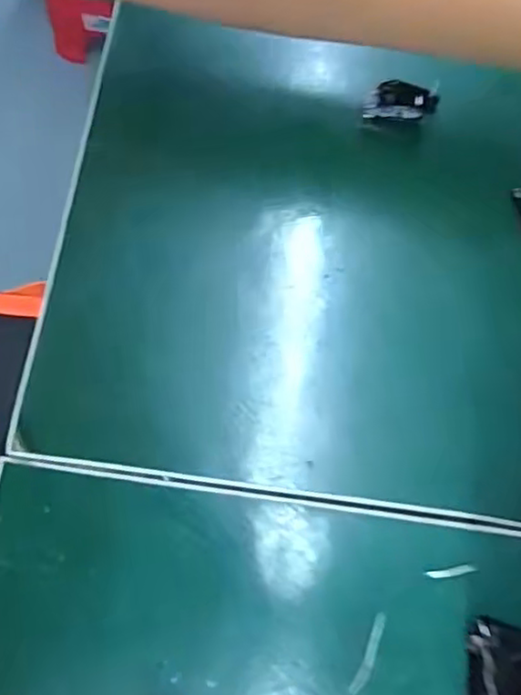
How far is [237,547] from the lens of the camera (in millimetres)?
264

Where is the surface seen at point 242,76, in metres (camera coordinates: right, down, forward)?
(-0.010, -0.145, 0.325)

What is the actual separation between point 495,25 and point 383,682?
246mm

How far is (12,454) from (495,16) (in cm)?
25.1

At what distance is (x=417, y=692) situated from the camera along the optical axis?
256mm

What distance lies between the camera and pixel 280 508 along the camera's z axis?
0.879 feet

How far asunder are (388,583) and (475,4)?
0.220 meters

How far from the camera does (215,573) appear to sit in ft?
0.860

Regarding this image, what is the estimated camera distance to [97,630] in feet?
0.837

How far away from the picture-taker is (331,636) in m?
0.260

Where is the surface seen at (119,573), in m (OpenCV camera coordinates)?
(-0.055, 0.085, 0.260)

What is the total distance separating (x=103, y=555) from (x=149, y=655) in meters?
0.039

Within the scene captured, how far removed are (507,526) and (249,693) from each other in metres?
0.118

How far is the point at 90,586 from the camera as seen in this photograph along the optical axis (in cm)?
25.8

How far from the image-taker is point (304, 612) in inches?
10.28

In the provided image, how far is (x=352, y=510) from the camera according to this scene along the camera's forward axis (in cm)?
27.0

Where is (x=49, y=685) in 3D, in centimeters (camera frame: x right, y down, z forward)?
(-7.7, 12.0, 25.0)

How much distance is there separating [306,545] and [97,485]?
8.6 cm
